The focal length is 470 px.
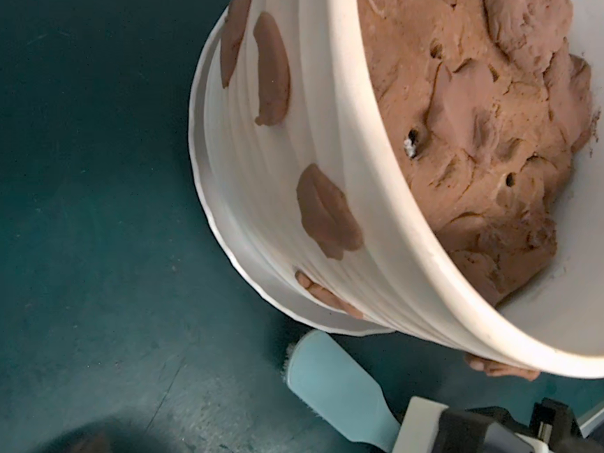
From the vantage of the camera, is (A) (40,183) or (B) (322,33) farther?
(A) (40,183)

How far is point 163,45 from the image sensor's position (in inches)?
10.09

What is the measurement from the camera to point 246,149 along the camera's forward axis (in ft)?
0.569

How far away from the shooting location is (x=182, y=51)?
26.1 cm

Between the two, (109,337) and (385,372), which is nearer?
(109,337)

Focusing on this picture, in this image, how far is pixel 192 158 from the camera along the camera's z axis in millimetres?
258

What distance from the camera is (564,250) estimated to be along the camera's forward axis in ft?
0.731

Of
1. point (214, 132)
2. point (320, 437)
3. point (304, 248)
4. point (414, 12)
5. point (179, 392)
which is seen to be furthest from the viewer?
point (320, 437)

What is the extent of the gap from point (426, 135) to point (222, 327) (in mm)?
152

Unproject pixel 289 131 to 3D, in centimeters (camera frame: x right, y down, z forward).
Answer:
(-0.3, -2.7, 13.8)

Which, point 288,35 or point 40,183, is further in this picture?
point 40,183

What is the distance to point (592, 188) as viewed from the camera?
22.8cm

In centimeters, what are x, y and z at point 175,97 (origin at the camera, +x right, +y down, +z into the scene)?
(-6.8, -6.7, 25.9)

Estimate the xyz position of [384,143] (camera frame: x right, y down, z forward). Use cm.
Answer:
(2.0, -1.8, 10.8)

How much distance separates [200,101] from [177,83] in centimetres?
1.8

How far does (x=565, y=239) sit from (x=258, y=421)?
0.633ft

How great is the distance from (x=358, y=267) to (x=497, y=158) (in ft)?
0.356

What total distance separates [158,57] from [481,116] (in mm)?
171

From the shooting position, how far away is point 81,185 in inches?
9.50

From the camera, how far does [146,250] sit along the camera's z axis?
0.832 ft

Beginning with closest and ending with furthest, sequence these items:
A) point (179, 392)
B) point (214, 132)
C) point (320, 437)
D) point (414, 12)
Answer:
point (414, 12)
point (214, 132)
point (179, 392)
point (320, 437)

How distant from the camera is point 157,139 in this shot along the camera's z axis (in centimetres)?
25.5

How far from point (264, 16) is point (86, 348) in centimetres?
18.0
